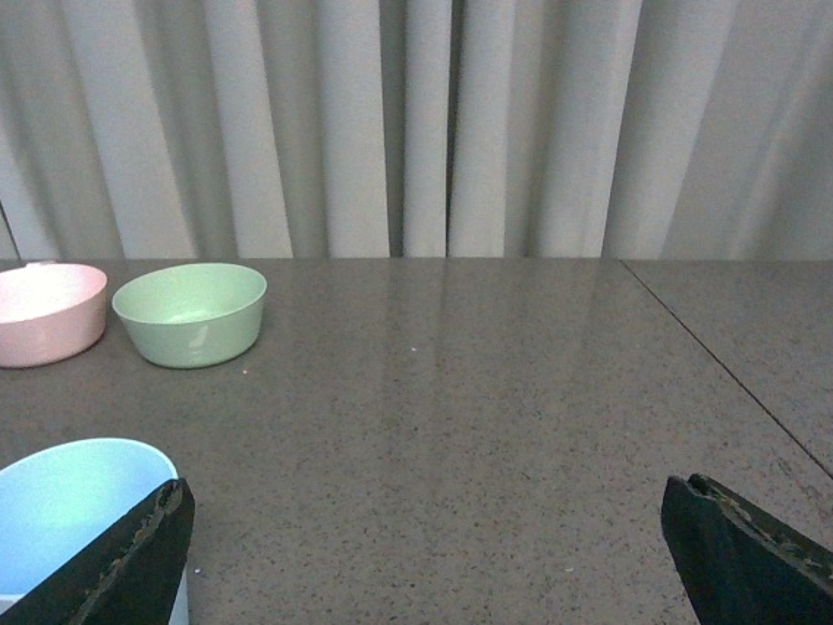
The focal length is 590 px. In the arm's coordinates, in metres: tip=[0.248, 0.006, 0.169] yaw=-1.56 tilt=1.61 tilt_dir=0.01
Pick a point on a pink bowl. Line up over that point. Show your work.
Pink bowl: pixel (32, 323)
Where the gripper would land: below the image
Gap right in the image ≈ -0.254 m
Gap up in the image ≈ 0.306 m
Image right, in the arm's axes = (cos(yaw), sin(yaw)) = (cos(-1.56), sin(-1.56)) = (0.011, -1.000)
Image up, in the arm's axes = (-sin(yaw), cos(yaw)) = (1.000, 0.011)
Move = gap right × image right + gap up × image up = -0.254 × (0.011, -1.000) + 0.306 × (1.000, 0.011) = (0.303, 0.257) m
New position = tip + move = (0.248, 0.006) + (0.303, 0.257) = (0.551, 0.263) m
Length of the move = √(0.303² + 0.257²) = 0.397 m
Lined up before the move (within 0.02 m)? 0.397 ≥ 0.02, so no
